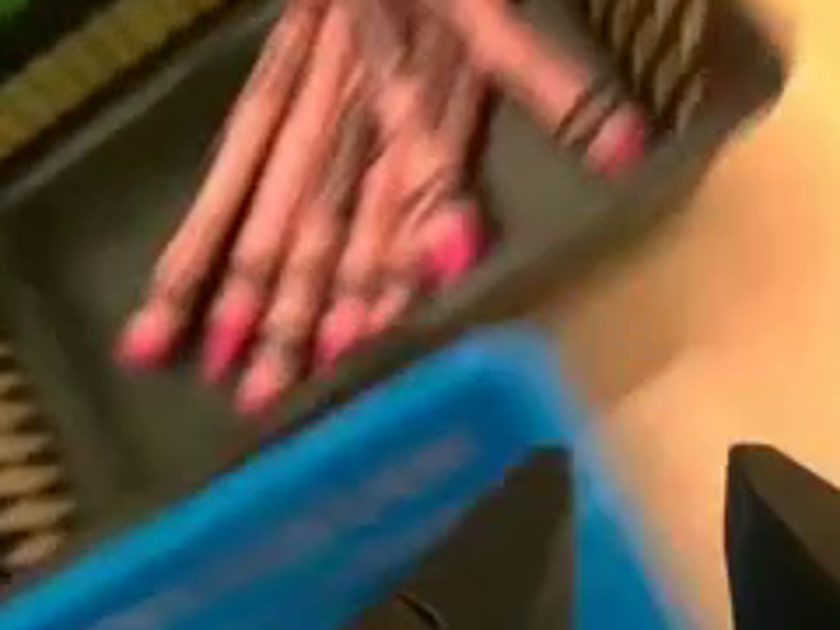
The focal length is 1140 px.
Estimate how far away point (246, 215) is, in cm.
21.5
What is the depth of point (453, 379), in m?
0.136
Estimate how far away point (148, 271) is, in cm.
21.8
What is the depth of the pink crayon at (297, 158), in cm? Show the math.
True size ≈ 7.0 cm
Endpoints: (215, 375), (353, 12)
Apparent size = √((353 − 215)² + (375 − 12)²) = 388 px
Distance = focal length × true size ÷ apparent size = 1140 × 7.0 ÷ 388 = 20.6 cm
